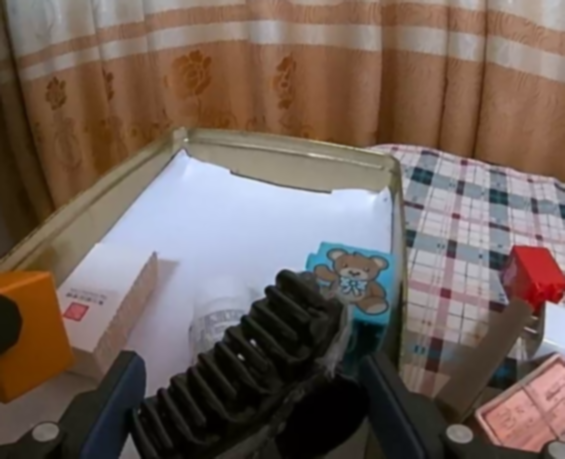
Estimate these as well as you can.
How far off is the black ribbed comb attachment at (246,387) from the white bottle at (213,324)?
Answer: 2.5 inches or so.
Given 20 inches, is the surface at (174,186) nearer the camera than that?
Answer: yep
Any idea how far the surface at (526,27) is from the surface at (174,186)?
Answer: I'd say 16.8 inches.
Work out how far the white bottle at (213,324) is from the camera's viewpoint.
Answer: I'd estimate 5.8 inches.
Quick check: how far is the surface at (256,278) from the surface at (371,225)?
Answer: Estimated: 3.9 inches.
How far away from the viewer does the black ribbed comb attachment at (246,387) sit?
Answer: Close to 3.5 inches.
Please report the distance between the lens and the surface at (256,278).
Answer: It's about 8.9 inches away.
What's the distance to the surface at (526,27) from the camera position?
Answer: 12.6 inches, roughly.
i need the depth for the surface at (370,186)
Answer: The depth is 11.9 inches.
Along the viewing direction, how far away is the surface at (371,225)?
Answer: It's roughly 10.8 inches from the lens.
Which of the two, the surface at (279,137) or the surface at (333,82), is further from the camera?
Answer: The surface at (333,82) is the more distant one.
